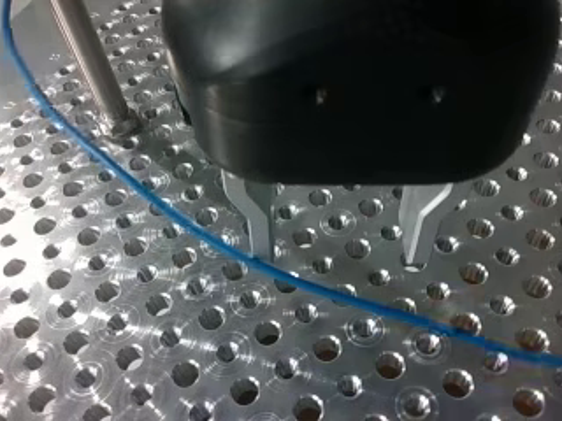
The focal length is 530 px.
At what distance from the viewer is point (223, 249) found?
19.2 cm

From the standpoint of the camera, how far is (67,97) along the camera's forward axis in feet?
0.875

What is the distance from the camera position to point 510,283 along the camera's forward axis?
6.91 inches

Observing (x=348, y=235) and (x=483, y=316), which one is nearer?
(x=483, y=316)

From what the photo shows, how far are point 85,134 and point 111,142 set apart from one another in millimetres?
15

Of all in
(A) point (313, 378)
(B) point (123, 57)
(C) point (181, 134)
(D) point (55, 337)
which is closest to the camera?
(A) point (313, 378)

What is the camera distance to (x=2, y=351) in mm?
181

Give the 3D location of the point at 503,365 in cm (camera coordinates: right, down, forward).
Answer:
(6.7, 4.7, 15.8)

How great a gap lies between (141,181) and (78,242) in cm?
3.6

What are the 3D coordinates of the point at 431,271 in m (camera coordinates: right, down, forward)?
(0.052, 0.021, 0.182)

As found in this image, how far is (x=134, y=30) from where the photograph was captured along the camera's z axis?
0.977ft

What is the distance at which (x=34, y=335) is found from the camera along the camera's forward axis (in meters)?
0.184

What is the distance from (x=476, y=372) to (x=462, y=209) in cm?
6.3

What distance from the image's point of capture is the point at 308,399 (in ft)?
0.522

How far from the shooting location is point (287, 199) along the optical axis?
209mm

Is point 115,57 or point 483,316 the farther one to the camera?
point 115,57

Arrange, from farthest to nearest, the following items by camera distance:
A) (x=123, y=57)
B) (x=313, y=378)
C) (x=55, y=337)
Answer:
(x=123, y=57)
(x=55, y=337)
(x=313, y=378)

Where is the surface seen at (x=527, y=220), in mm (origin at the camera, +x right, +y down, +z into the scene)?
(89, 3, 191)

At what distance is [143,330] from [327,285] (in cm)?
6.4

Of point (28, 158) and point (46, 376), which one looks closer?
point (46, 376)

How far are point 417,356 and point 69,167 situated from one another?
0.545 feet

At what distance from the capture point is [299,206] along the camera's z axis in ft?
0.678

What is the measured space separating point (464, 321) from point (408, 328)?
0.018 metres
